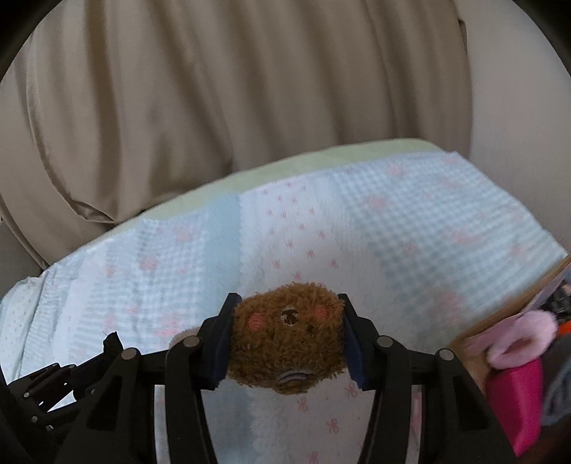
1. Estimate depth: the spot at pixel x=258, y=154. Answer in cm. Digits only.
58.1
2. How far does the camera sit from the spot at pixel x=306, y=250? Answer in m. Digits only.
0.300
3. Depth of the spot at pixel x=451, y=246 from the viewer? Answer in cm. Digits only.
23.4
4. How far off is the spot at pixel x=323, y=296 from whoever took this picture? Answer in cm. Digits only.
10.1
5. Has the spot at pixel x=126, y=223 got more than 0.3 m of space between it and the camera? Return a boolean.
True
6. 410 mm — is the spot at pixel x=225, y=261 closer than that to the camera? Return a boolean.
True
